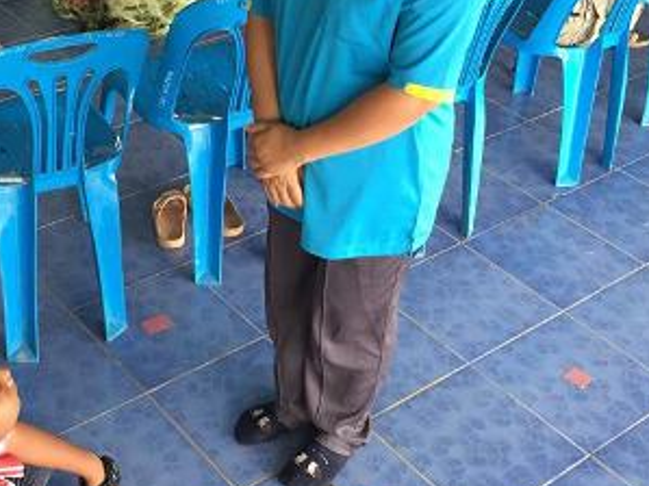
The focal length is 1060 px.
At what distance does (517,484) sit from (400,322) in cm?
52

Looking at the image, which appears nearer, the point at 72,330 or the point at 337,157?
the point at 337,157

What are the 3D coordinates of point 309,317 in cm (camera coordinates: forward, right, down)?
(207, -3, 14)

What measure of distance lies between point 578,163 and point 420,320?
88 centimetres

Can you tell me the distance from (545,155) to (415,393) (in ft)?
3.97

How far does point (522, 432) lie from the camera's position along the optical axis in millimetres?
2398

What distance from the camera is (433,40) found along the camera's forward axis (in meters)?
1.54

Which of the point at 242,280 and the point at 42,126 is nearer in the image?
the point at 42,126

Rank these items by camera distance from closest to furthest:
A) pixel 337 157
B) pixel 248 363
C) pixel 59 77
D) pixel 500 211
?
pixel 337 157
pixel 59 77
pixel 248 363
pixel 500 211

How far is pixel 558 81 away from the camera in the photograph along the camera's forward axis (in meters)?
3.81

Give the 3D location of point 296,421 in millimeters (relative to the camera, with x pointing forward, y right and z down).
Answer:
(2251, -61, 372)

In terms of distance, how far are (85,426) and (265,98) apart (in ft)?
2.88

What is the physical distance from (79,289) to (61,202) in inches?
15.6

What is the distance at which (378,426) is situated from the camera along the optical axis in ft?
7.74

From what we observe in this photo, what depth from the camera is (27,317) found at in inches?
93.0

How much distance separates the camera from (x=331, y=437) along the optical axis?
86.3 inches

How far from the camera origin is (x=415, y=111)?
1.60 meters

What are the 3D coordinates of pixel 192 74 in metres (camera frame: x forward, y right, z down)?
(2.59, -0.33, -0.42)

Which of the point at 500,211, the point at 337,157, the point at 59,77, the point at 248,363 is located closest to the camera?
the point at 337,157

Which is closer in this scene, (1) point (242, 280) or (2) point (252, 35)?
(2) point (252, 35)

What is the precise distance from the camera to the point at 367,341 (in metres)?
2.03

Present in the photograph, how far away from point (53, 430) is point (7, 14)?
2.07 m

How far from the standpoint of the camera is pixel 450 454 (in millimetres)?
2321
